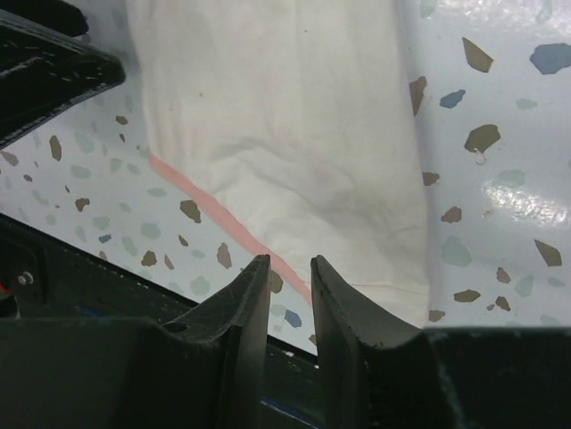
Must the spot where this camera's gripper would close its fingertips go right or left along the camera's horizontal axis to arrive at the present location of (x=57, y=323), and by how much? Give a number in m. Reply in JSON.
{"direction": "left", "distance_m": 0.022}

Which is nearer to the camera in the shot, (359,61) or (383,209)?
(359,61)

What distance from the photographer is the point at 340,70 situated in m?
0.18

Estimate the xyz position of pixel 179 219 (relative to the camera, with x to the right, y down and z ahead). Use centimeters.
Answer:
(-8.3, 0.0, 25.9)

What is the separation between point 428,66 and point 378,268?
0.12 meters

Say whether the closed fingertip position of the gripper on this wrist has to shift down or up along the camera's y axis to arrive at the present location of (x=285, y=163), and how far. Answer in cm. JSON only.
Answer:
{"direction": "up", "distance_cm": 5.2}

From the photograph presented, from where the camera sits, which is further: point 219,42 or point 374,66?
point 219,42

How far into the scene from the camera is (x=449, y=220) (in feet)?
0.63

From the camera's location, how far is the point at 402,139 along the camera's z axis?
18.3cm

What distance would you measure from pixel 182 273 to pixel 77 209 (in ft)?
0.36

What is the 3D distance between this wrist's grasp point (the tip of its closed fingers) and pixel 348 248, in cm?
7.8

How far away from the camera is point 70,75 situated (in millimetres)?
159

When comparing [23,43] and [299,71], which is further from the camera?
[299,71]

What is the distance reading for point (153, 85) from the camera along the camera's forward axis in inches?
8.78

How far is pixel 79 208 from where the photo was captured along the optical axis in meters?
0.29

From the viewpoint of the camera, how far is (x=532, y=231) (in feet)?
0.58

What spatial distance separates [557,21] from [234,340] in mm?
178

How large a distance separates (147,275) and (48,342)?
0.28 metres

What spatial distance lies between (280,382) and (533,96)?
255mm

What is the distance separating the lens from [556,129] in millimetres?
158

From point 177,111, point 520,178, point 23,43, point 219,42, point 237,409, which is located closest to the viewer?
point 237,409

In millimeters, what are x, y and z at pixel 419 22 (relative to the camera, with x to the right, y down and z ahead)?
(59, -91, 161)

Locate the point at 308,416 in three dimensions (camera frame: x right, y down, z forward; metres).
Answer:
(0.013, 0.160, 0.285)

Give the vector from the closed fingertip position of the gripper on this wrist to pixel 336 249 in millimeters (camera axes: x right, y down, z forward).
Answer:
(29, 1, 73)

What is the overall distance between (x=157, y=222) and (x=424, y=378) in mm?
261

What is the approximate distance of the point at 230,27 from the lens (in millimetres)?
192

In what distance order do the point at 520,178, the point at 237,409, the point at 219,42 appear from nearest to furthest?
the point at 237,409 → the point at 520,178 → the point at 219,42
